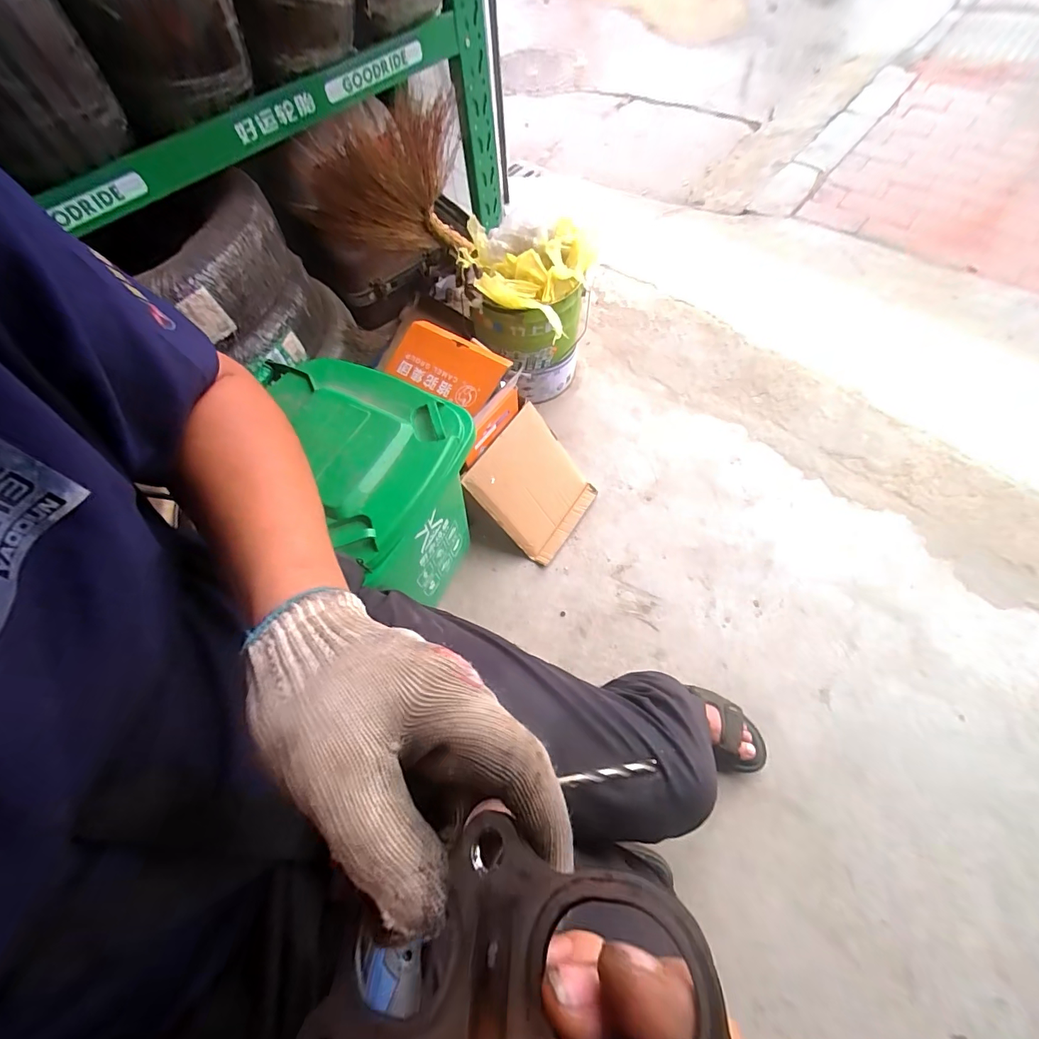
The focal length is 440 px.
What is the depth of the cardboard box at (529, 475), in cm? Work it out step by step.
Opposite edges: (493, 440), (576, 527)
Real size ≈ 27.7 cm
Apparent size = √((576 - 493)² + (527 - 440)²) = 120 px
Depth = focal length × real size / apparent size = 440 × 27.7 / 120 = 101.6 cm
